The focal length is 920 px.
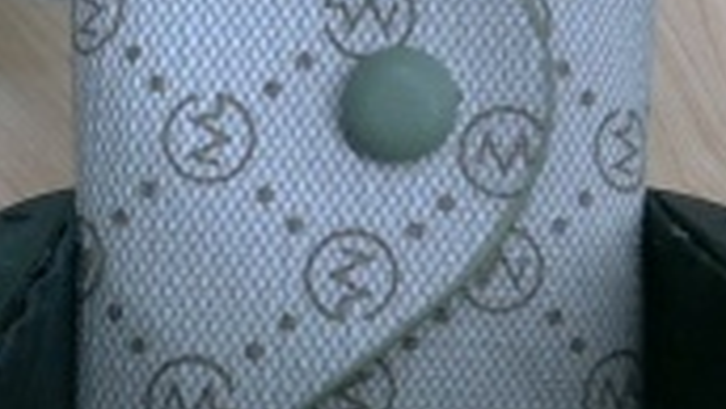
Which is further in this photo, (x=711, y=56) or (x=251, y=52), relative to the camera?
(x=711, y=56)

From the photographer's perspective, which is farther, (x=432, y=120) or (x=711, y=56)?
(x=711, y=56)

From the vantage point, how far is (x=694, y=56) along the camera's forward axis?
1.001 ft

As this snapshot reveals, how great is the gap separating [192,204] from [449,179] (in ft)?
0.077

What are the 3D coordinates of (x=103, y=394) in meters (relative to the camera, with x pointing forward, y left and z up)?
(0.084, 0.024, -0.018)

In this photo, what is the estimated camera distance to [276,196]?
0.083 meters

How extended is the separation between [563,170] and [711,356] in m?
0.021

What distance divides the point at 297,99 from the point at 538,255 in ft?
0.088

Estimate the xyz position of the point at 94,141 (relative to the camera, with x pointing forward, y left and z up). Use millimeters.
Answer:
(83, 25, 6)

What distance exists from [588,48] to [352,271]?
0.030 meters

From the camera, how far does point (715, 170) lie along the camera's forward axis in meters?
0.305

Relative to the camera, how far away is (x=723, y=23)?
0.310 meters

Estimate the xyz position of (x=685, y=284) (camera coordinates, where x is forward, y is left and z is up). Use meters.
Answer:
(0.086, -0.029, -0.007)

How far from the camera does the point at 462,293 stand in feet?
0.285

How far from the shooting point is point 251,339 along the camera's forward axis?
0.084 metres

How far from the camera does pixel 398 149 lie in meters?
0.083

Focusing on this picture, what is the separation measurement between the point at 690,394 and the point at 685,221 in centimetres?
1.6

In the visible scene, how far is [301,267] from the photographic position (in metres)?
0.084

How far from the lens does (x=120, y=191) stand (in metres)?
0.083
